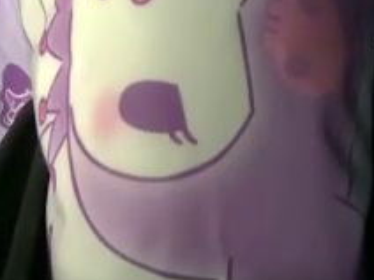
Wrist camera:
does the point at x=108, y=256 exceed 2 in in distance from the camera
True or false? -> true
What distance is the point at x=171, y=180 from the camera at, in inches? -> 3.0
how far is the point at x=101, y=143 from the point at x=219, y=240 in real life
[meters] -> 0.020
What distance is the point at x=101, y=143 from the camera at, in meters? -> 0.078
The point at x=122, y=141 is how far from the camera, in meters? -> 0.078
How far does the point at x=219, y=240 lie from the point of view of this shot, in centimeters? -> 7.6
